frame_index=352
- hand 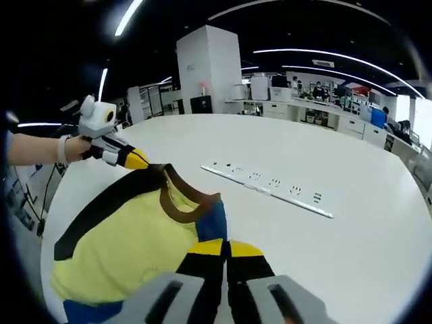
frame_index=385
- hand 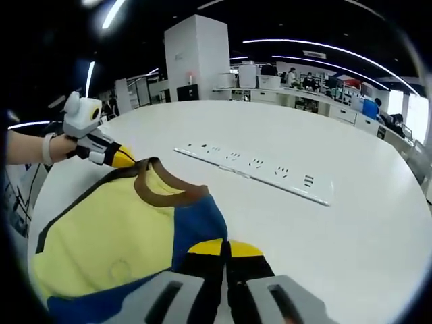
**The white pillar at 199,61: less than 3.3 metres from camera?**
Yes

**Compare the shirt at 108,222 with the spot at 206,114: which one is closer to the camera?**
shirt at 108,222

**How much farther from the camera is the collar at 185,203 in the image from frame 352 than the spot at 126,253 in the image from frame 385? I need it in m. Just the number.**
0.11

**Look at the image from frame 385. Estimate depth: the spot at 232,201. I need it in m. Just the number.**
0.16

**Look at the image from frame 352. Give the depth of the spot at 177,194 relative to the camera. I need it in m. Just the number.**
0.22

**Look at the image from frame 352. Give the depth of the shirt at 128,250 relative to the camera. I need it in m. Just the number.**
0.14

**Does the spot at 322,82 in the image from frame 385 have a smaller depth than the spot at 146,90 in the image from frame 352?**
Yes

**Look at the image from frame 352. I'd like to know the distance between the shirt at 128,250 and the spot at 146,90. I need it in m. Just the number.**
6.68

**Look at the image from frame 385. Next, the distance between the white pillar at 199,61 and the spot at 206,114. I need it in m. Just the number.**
2.29

